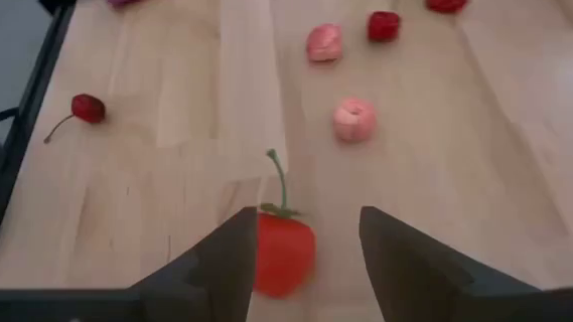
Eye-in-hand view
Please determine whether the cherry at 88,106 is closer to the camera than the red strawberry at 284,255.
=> No
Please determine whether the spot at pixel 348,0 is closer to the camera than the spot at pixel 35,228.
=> No
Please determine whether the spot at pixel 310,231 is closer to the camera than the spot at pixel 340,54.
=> Yes
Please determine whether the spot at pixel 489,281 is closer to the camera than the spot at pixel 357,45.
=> Yes
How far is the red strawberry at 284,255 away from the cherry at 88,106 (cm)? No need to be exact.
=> 18 centimeters
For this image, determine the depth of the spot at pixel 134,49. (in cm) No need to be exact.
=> 28 centimeters
